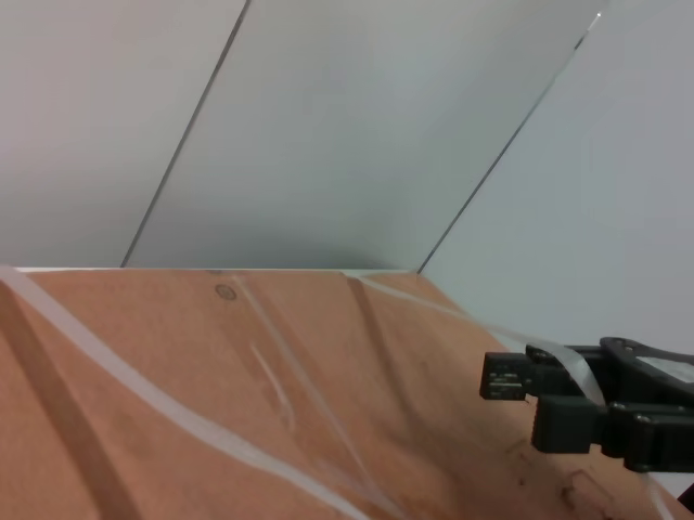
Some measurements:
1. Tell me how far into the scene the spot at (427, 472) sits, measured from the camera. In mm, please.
265 millimeters.
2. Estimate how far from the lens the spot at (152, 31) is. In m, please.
0.533 meters.
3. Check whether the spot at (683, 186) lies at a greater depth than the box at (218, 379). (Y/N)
Y.
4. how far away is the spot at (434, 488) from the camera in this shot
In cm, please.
25.9 centimeters.
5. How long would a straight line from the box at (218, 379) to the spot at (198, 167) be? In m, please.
0.418 meters.
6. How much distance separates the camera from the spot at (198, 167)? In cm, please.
63.2 centimeters.
